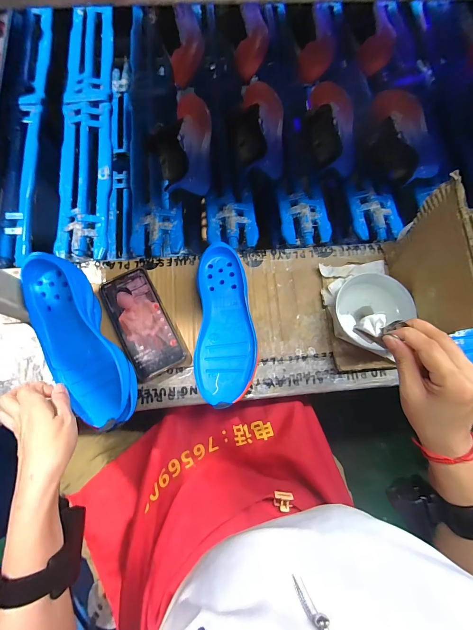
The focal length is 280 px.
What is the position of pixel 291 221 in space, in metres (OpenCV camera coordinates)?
(0.105, -0.178, 0.533)

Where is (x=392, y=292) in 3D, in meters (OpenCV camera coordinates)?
(0.225, -0.033, 0.404)

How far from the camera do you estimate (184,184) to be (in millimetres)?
501

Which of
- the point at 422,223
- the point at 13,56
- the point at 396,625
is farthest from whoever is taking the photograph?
the point at 13,56

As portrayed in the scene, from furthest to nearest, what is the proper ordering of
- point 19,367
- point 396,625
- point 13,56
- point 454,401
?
1. point 13,56
2. point 19,367
3. point 454,401
4. point 396,625

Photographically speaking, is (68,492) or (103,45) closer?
(68,492)

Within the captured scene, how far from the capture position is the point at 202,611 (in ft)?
0.610

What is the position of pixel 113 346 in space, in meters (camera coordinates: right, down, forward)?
(-0.160, 0.041, 0.361)

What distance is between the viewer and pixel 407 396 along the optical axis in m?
0.278

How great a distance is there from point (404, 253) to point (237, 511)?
16.92 inches

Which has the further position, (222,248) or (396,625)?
(222,248)

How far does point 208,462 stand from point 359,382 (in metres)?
0.282

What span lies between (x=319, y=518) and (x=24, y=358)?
0.443m

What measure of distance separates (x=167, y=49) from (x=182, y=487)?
0.859 meters

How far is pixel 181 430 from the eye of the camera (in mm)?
471

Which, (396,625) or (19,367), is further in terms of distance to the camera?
(19,367)

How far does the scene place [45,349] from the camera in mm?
364

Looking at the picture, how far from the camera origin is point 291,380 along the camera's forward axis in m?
0.424

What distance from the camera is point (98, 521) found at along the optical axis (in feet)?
1.387

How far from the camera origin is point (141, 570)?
37.7 cm

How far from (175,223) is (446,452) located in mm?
508

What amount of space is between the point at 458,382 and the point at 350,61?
2.383 ft

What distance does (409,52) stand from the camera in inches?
25.45
